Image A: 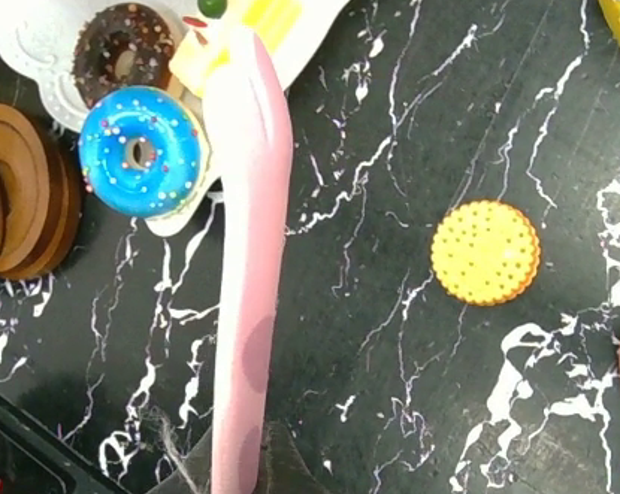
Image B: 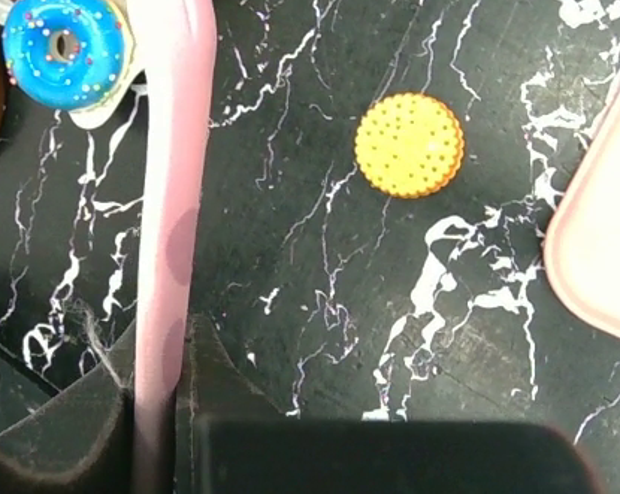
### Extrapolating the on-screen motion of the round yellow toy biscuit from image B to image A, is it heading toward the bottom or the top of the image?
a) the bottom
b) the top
a

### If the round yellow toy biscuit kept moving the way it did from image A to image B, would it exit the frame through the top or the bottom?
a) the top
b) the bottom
a

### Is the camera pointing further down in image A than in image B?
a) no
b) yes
a

